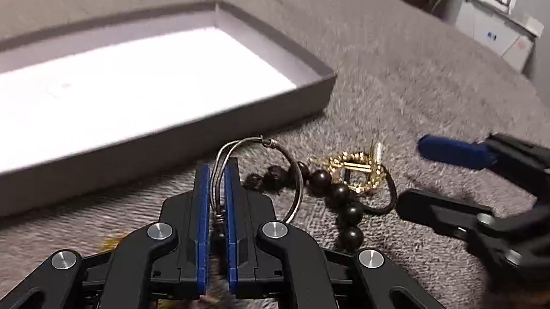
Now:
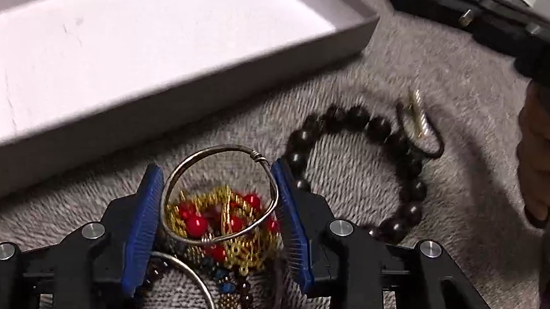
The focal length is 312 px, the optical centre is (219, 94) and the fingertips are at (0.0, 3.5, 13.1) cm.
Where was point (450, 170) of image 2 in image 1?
[402, 225]
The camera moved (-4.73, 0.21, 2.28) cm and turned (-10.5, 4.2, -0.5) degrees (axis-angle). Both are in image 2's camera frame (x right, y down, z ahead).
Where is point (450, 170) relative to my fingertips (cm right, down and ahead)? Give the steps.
Match in image 1: (402, 225)
Lens distortion: too large to triangulate
Depth ≈ 16.0 cm
Right of the camera ≈ 15.4 cm
Down from the camera ≈ 5.1 cm
Offset = (right, down, depth) - fingertips = (15.4, 5.1, 16.0) - (0.0, 3.5, 13.1) = (15.4, 1.6, 2.9) cm
If I closed now, would that point be between the fingertips? no
